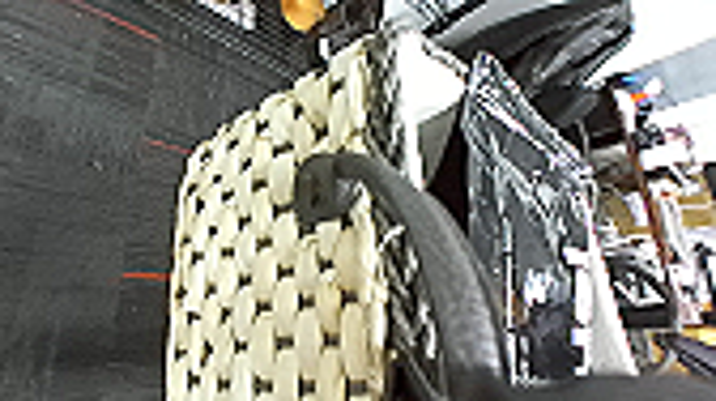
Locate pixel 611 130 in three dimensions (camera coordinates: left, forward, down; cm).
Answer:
(-143.6, 210.9, -45.0)

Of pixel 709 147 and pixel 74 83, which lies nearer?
pixel 74 83

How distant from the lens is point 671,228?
1.579 metres

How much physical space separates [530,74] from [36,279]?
1237mm

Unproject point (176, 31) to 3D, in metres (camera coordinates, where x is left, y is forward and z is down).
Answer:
(0.483, 1.043, -0.492)

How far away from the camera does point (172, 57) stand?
101.9cm

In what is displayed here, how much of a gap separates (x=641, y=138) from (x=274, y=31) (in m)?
1.572

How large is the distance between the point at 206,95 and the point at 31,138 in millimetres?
429

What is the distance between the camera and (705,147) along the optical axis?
214.6 cm

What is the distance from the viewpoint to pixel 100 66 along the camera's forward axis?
0.881 metres

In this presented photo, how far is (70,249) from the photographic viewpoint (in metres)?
0.758

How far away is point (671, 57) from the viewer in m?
1.599

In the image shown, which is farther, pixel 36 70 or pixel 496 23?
pixel 496 23

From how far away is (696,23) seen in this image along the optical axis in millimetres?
1403

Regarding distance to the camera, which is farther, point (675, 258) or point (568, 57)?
point (675, 258)

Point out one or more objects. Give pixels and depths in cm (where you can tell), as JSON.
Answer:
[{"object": "floor", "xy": [74, 194], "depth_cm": 78.9}, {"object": "basket", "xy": [279, 279]}, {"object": "glossy black-and-white package", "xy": [534, 245]}]

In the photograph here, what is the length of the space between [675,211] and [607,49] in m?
0.997

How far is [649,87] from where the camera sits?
5.310ft
